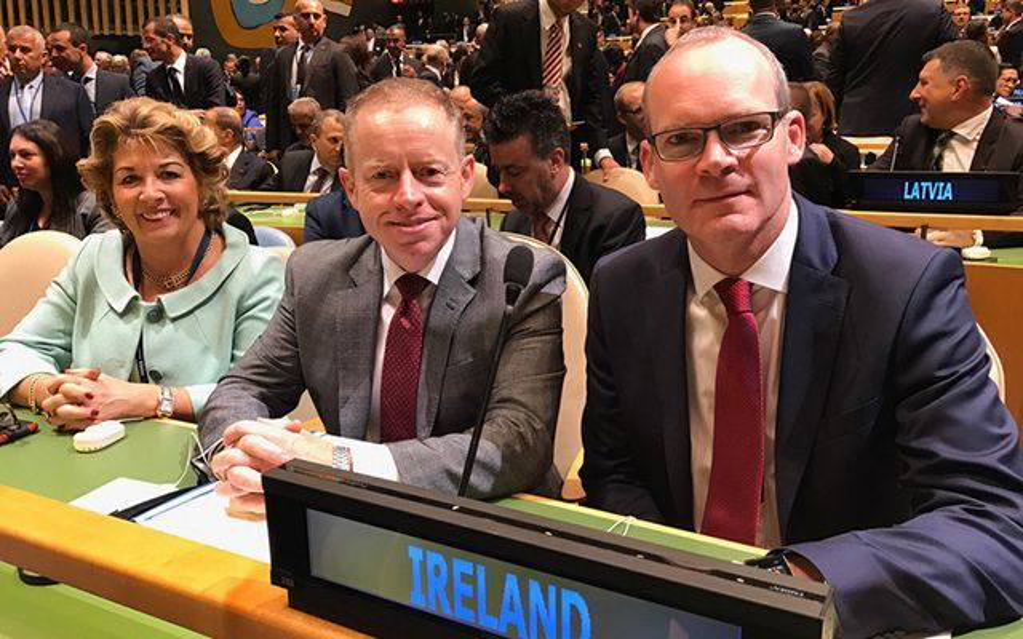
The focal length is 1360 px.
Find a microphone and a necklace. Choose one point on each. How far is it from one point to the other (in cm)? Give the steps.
Microphone: pixel (510, 296), depth ≈ 154.6 cm
Necklace: pixel (181, 273), depth ≈ 218.2 cm
Difference across the image ≈ 53.0 cm
Depth difference = 218.2 - 154.6 = 63.6 cm
Total distance = √(difference across the image² + depth difference²) = √(53.0² + 63.6²) = 82.8 cm
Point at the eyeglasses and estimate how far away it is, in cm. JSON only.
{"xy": [724, 130], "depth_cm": 151.7}
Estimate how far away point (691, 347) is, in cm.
163.8
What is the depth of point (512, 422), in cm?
166.6
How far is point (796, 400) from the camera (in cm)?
152.6
